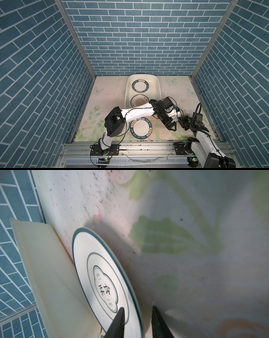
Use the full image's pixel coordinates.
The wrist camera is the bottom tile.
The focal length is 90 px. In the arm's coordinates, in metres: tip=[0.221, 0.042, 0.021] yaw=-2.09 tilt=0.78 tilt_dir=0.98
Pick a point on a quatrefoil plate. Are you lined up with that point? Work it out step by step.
Quatrefoil plate: at (101, 272)
Spot straight below the gripper: (144, 303)
Gap right in the image ≈ -0.072 m
Gap up in the image ≈ 0.012 m
Image right, in the arm's axes = (cos(yaw), sin(yaw)) = (cos(-2.09), sin(-2.09)) = (-0.496, -0.868)
Image up, in the arm's axes = (-sin(yaw), cos(yaw)) = (0.868, -0.496)
Move = gap right × image right + gap up × image up = -0.072 × (-0.496, -0.868) + 0.012 × (0.868, -0.496) = (0.046, 0.057) m
Goal = tip + move = (0.221, 0.042) + (0.046, 0.057) = (0.267, 0.099) m
Length of the move = √(0.046² + 0.057²) = 0.073 m
Lined up (within 0.02 m)? 0.073 ≥ 0.02, so no
